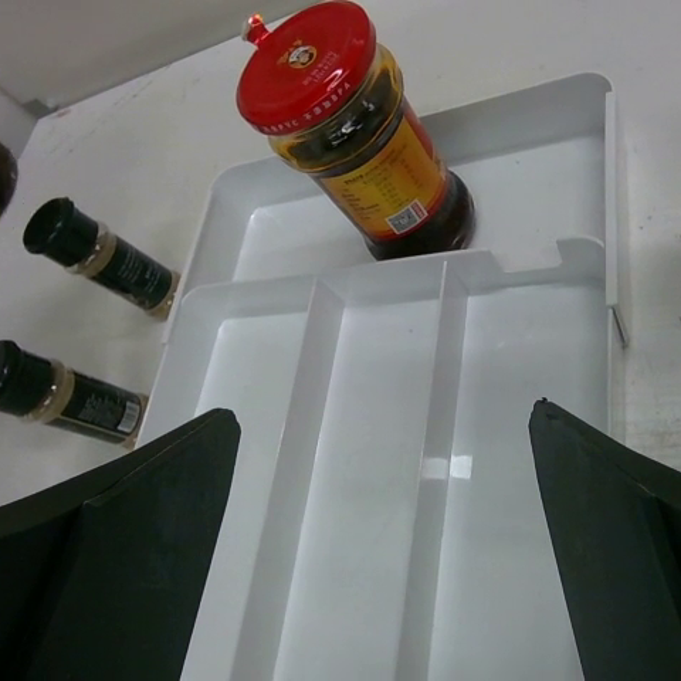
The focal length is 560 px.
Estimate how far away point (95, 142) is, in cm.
60.6
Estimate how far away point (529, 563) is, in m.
0.238
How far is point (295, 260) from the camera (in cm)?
38.0
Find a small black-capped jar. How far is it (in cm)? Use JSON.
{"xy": [63, 234], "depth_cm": 34.3}
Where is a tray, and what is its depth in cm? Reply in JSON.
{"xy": [385, 552], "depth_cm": 26.8}
